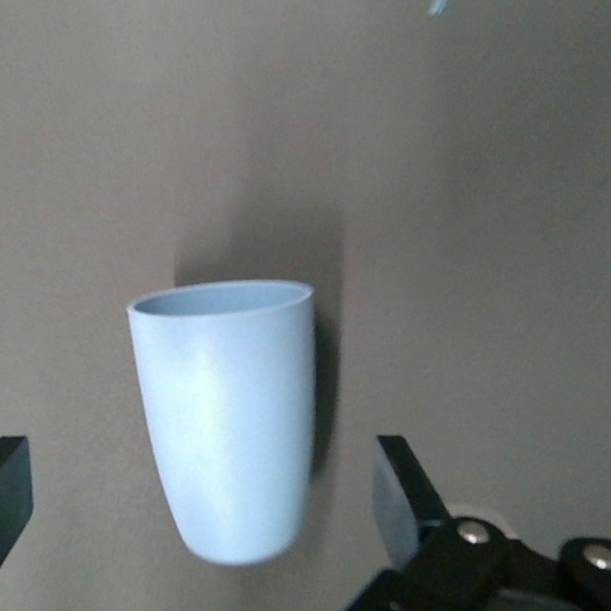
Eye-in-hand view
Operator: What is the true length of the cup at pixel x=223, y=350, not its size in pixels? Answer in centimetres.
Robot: 11.8 centimetres
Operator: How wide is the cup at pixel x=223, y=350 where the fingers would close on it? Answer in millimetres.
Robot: 68 millimetres
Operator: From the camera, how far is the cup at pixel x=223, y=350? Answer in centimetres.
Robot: 21.2 centimetres
